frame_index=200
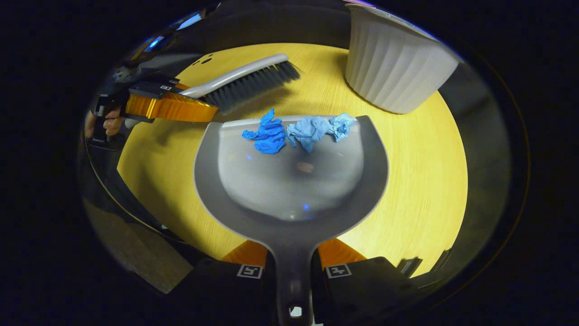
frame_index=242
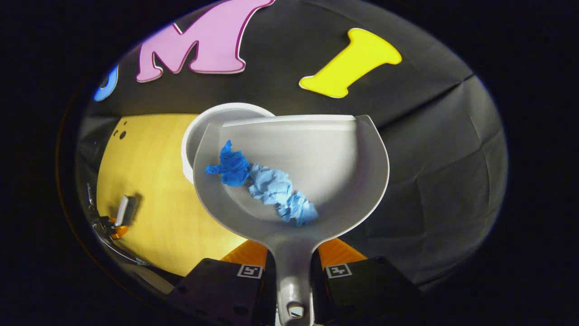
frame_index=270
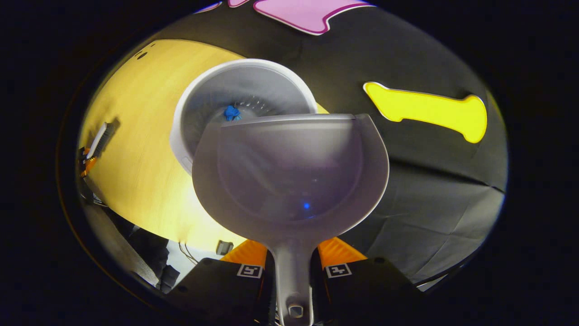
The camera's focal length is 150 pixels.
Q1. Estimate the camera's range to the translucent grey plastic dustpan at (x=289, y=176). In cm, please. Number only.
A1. 16.1

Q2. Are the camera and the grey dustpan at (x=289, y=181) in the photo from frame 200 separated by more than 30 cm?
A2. no

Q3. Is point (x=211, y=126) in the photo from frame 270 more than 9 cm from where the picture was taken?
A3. yes

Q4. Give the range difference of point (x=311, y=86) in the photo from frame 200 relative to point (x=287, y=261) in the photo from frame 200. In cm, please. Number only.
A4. 12.6

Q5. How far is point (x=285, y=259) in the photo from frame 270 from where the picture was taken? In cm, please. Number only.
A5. 8.8

